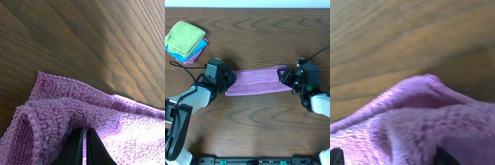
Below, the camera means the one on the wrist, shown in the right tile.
the spot at pixel x=460, y=91 or the spot at pixel x=491, y=152 nearer camera: spot at pixel x=491, y=152
depth order the cloth at pixel x=453, y=140 vs the spot at pixel x=348, y=2 - farther: spot at pixel x=348, y=2
distance to the spot at pixel x=388, y=0 minus distance to the spot at pixel x=413, y=125 (centimeters): 6
measured distance the spot at pixel x=348, y=2 to the cloth at pixel x=453, y=140 (centimeters): 15
viewer distance to the spot at pixel x=403, y=160 (centimeters): 9
the spot at pixel x=423, y=138 observed depth (centimeters): 9
